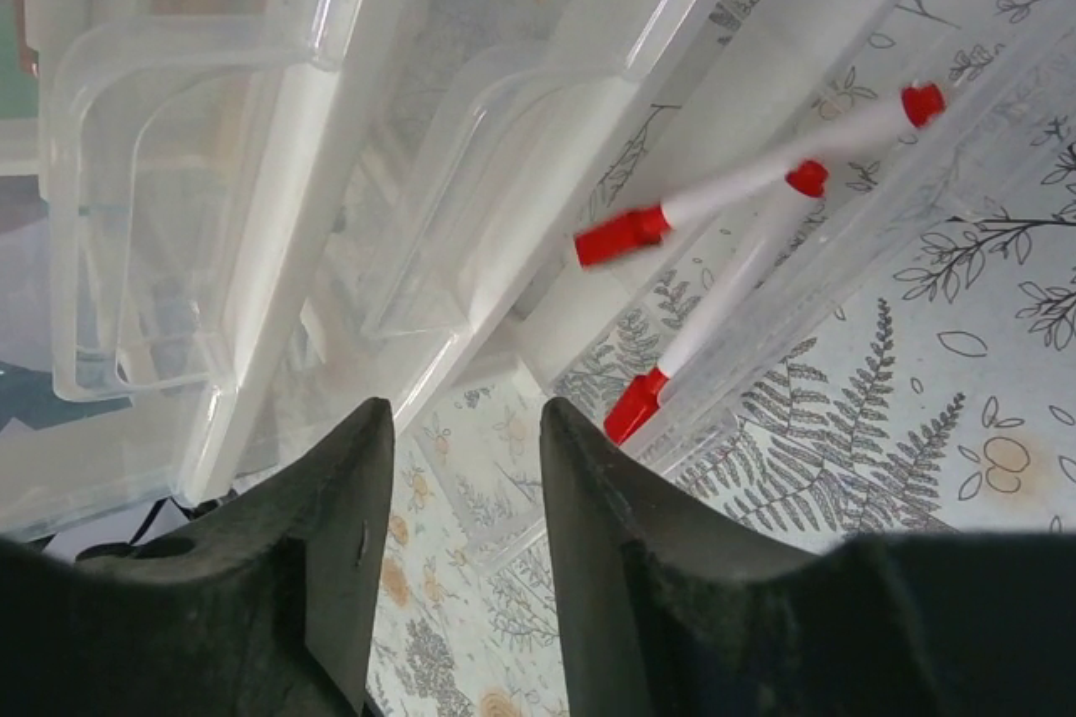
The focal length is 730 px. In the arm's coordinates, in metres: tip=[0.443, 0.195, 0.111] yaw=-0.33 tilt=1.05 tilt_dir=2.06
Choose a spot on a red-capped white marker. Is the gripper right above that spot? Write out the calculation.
Red-capped white marker: at (884, 121)
Going straight down, the gripper lands at: (754, 330)
Gap right in the image ~ 0.030 m
Gap up in the image ~ 0.059 m
Image right, in the arm's axes = (cos(yaw), sin(yaw)) = (cos(-0.33), sin(-0.33)) = (0.946, -0.324)
Image up, in the arm's axes = (-sin(yaw), cos(yaw)) = (0.324, 0.946)
Move = gap right * image right + gap up * image up = 0.030 * (0.946, -0.324) + 0.059 * (0.324, 0.946) = (0.047, 0.046) m
New position = tip + move = (0.443, 0.195) + (0.047, 0.046) = (0.490, 0.241) m
Distance to move = sqrt(0.047**2 + 0.046**2) = 0.066 m
Lined up (within 0.02 m)? 0.066 >= 0.02, so no
